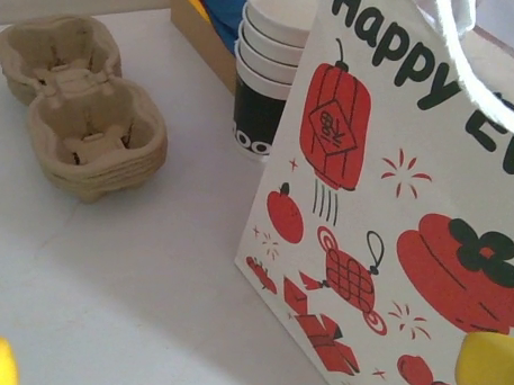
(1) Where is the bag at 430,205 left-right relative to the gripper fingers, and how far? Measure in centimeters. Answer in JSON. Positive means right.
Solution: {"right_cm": 7.9}
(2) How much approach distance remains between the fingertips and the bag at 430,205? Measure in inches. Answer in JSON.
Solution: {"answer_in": 3.5}
